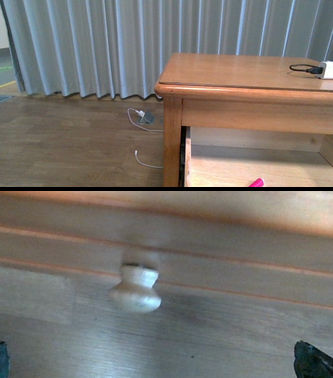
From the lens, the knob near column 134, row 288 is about six inches away.
